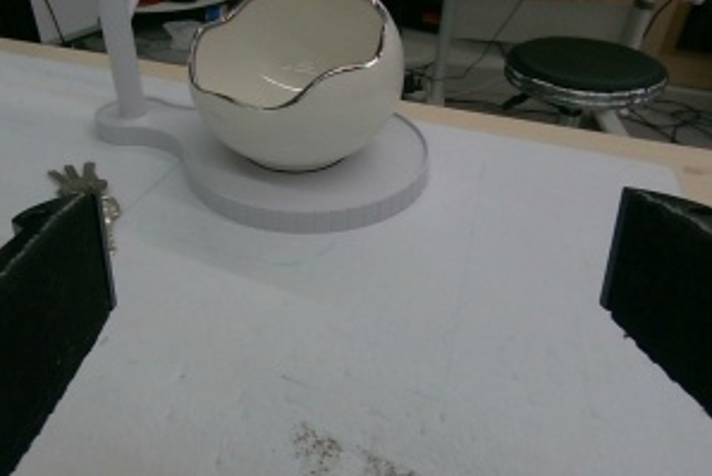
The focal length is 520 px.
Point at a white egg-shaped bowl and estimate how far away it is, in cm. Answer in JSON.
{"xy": [295, 63], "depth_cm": 37.7}
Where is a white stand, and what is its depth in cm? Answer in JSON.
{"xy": [340, 197], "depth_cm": 30.7}
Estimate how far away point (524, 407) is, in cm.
20.9
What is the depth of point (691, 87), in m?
2.219
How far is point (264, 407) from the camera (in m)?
0.209
